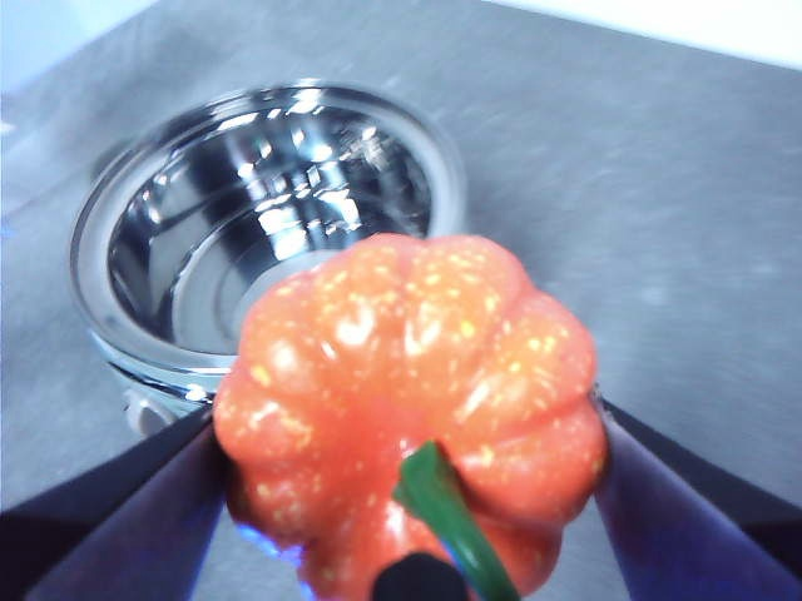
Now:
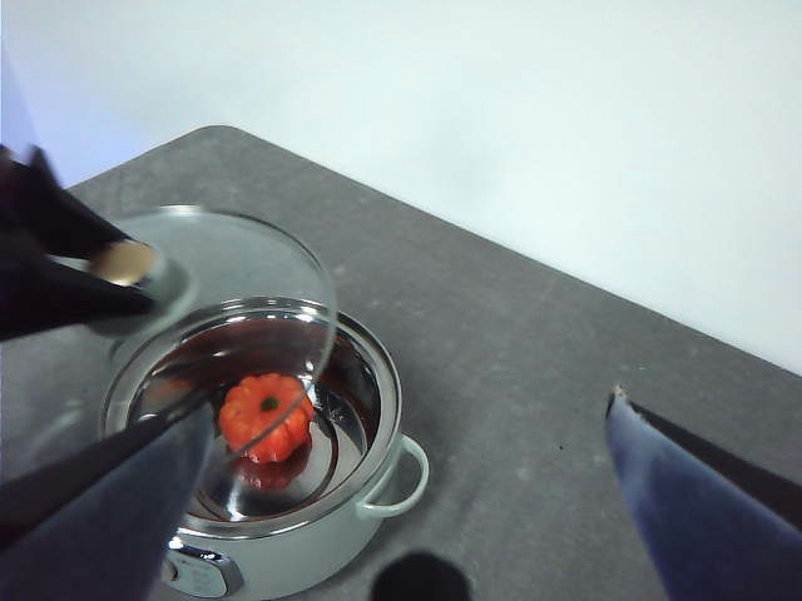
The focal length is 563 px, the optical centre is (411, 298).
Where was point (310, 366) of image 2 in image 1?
[345, 176]
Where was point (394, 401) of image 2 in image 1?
[453, 195]
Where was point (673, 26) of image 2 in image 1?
out of view
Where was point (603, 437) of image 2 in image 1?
[768, 241]
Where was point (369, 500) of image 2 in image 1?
hidden
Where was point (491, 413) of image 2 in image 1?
[602, 227]
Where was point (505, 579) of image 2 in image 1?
hidden
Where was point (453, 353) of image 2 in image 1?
[543, 161]
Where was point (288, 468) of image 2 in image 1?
hidden
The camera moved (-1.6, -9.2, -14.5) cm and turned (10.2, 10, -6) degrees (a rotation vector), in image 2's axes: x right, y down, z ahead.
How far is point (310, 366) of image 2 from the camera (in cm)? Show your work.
Match in image 1: (345, 176)
Lens distortion: small
With the camera's turn undone = (345, 176) rotated by (-10.2, -10, 6) degrees = (253, 264)
Shift in y = 264 - 366 = -102 px
Pixels from centre = 264 - 298 = -34 px
Depth = (focal length * move down - pixels from centre * move ahead) / shift = (563 * (-9.2) - (-34) * (-14.5)) / (-102) = (-5179.6 - 493) / (-102) = -5672.6 / (-102) = 55.6 cm
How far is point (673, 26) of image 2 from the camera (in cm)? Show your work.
Match in image 1: out of view, so can't triangulate
Depth ~ 59.8 cm
